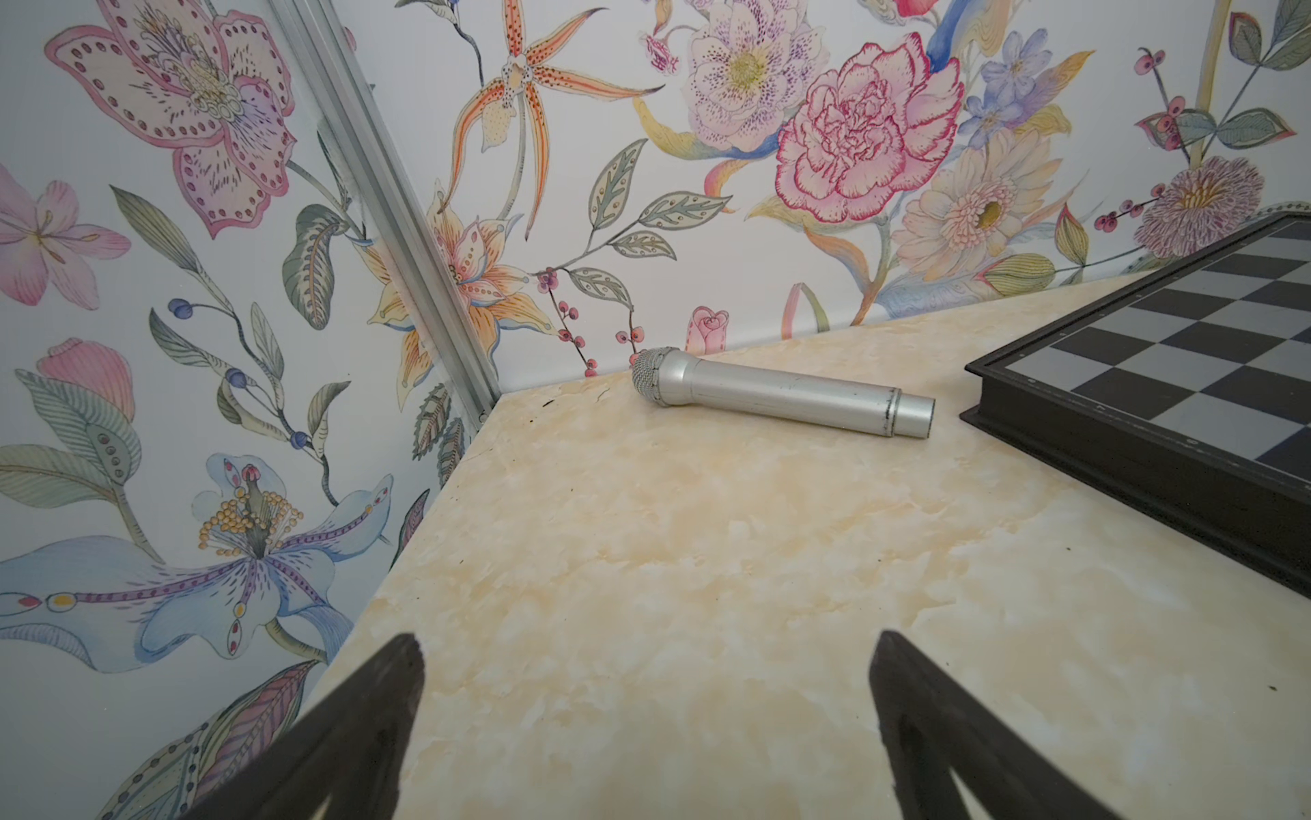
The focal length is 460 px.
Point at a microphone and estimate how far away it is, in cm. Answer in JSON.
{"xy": [671, 377], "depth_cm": 37.6}
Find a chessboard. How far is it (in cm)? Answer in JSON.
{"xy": [1154, 394], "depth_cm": 23.2}
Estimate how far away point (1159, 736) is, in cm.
15.8
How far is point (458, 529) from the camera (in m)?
0.341
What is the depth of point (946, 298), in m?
0.468
